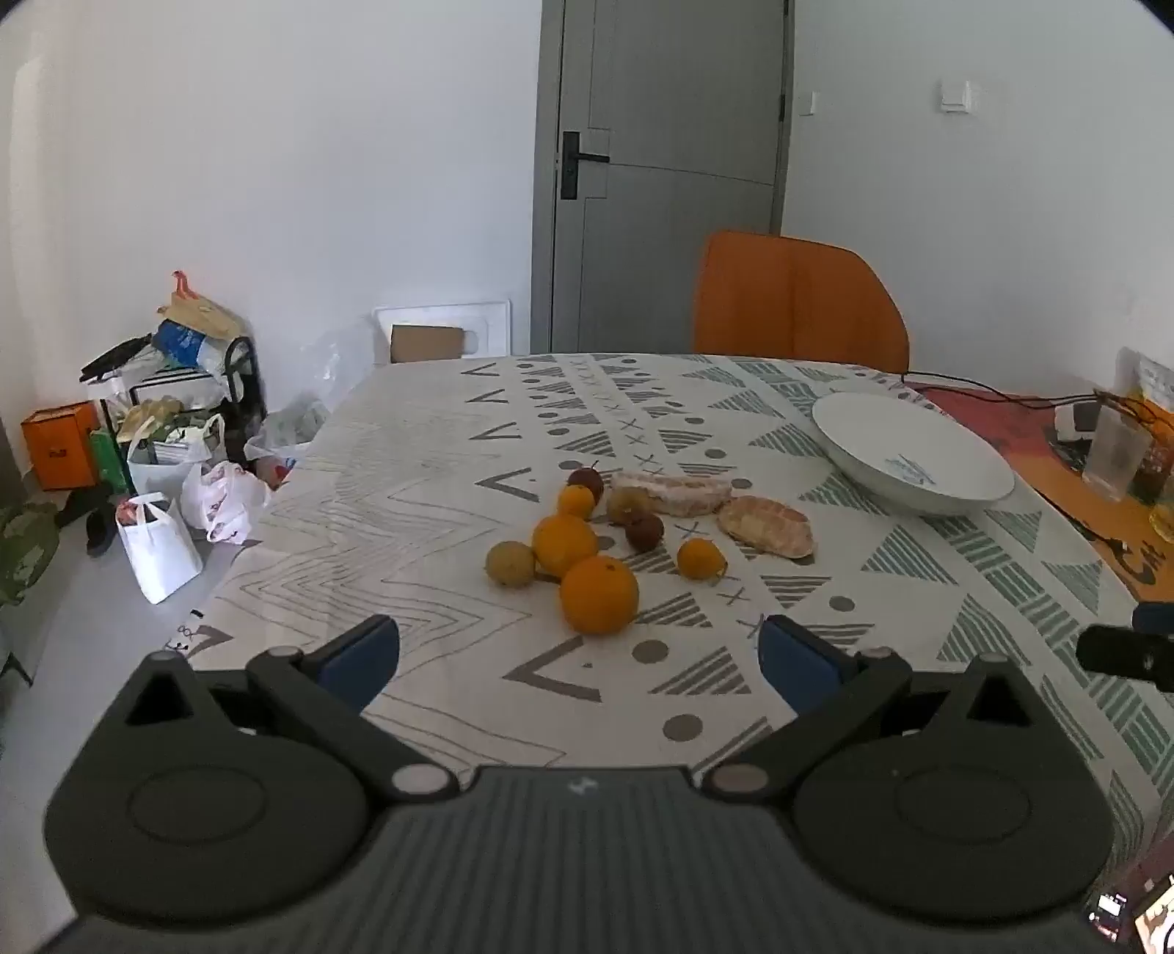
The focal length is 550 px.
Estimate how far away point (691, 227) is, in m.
1.718
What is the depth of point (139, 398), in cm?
153.4
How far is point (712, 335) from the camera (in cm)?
86.0
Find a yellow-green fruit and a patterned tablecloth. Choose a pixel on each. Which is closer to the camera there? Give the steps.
Yellow-green fruit: pixel (508, 564), depth ~ 30.0 cm
Patterned tablecloth: pixel (410, 470), depth ~ 41.1 cm
Compare the depths: 30.0 < 41.1
Answer: yellow-green fruit
